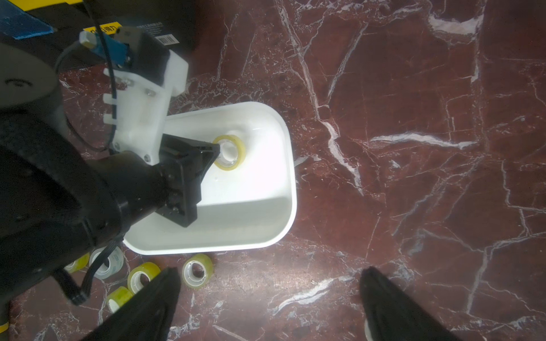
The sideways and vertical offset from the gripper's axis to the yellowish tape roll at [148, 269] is 192 mm left and 185 mm down.
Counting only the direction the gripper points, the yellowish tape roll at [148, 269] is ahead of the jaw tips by 142 mm.
